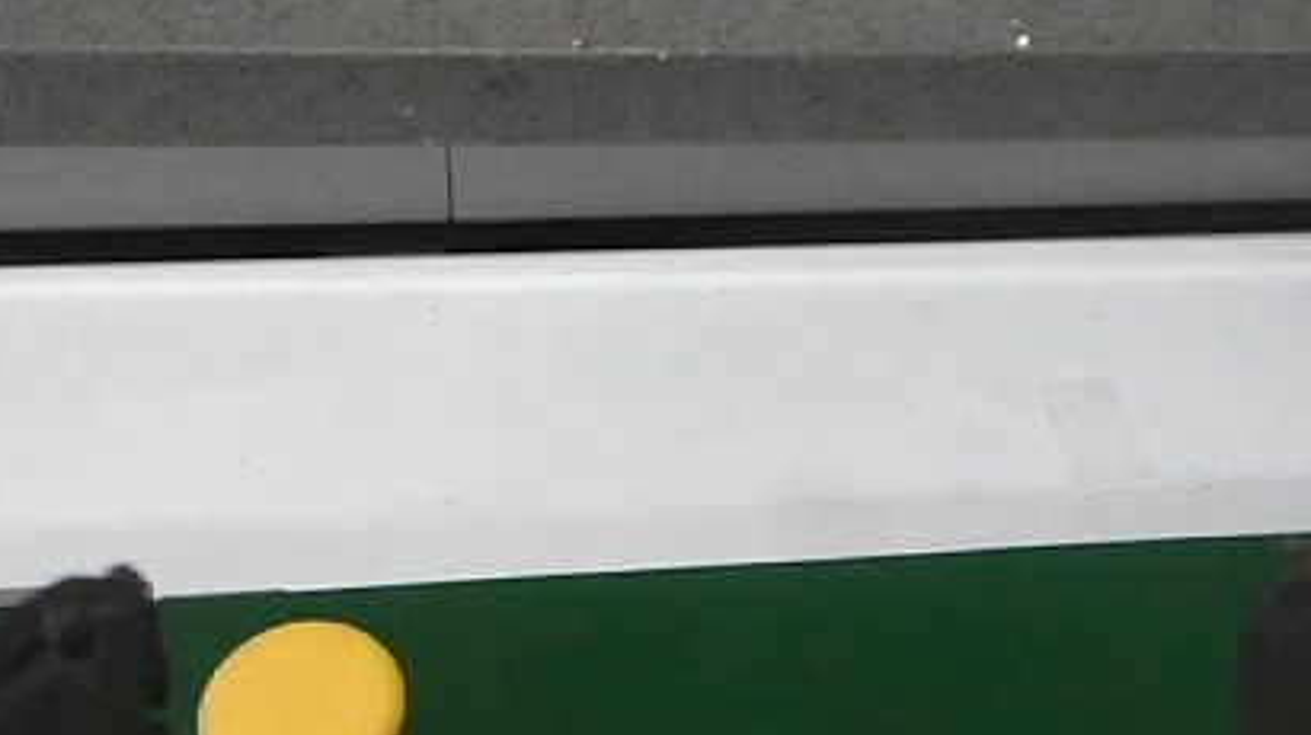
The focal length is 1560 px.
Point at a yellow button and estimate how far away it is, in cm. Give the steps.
Pixel: (298, 720)
Edges: (199, 714), (404, 714)
Span in the image = 404 − 199 = 205 px
Actual span ≈ 3.8 cm
Depth = focal length × actual span ÷ span in the image = 1560 × 3.8 ÷ 205 = 28.9 cm
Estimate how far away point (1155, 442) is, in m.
0.550
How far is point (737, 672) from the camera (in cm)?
39.3
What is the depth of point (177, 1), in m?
0.532
